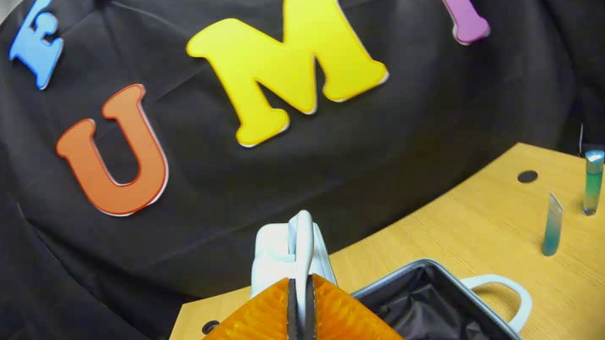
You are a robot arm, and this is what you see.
1. What distance is there between the point at (297, 303) and the wooden table at pixel (482, 225)?
(A) 483 mm
(B) 287 mm
A
2. What distance is there between the point at (459, 42) and the point at (515, 181)?
(A) 673 mm
(B) 227 mm
(C) 391 mm
(D) 1160 mm
C
3. What distance is there between the point at (467, 122) and the point at (412, 125)?
(A) 159 mm
(B) 342 mm
(C) 74 mm
(D) 735 mm
A
4. What distance is there between the point at (83, 121) and the point at (85, 136)?
(A) 41 mm
(B) 76 mm
A
5. Could you estimate how far the wooden table at pixel (482, 225) is from the camera?
(A) 437 mm
(B) 873 mm
A
6. Tell me the distance from the viewpoint to the point at (467, 122).
(A) 556 mm
(B) 374 mm
(C) 251 mm
A
7. Between the point at (83, 121) and the point at (297, 303), what's closest to the camera?
(A) the point at (297, 303)
(B) the point at (83, 121)
A
8. How far back from the lens is the point at (412, 125)?
(A) 850 mm
(B) 541 mm
(C) 345 mm
B
